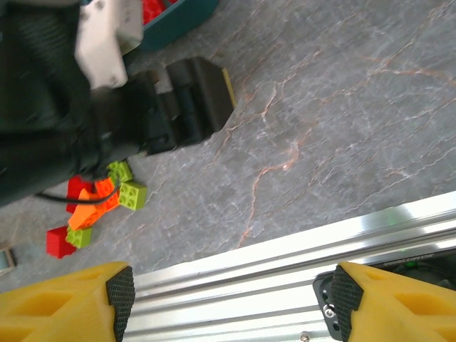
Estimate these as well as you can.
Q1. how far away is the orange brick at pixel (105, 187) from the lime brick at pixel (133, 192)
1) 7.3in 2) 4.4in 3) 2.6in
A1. 3

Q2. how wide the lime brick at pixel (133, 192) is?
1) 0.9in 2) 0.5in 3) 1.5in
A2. 3

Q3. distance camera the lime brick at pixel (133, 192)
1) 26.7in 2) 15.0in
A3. 2

